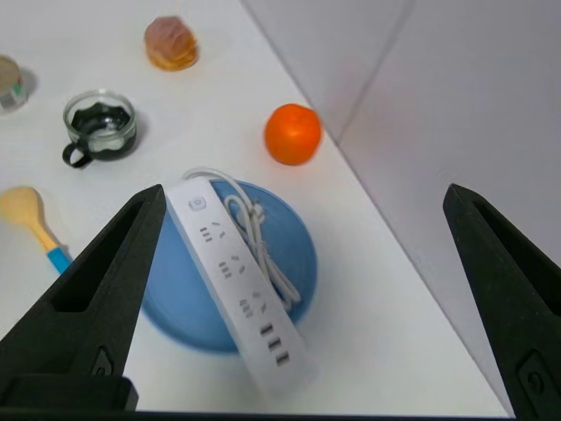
**Question:** how far away is the strip at (x=236, y=281) from the camera in this shot
If it isn't there, say 'none'.
**Answer:** about 36.2 centimetres

**Question:** Using depth, how far is pixel (x=320, y=96) from the plate at (x=175, y=303)? If it isn't there, say 'none'.
**Answer:** about 36.6 centimetres

**Question:** In this picture, how far from the camera is pixel (x=363, y=348)?
**Answer:** about 41.8 centimetres

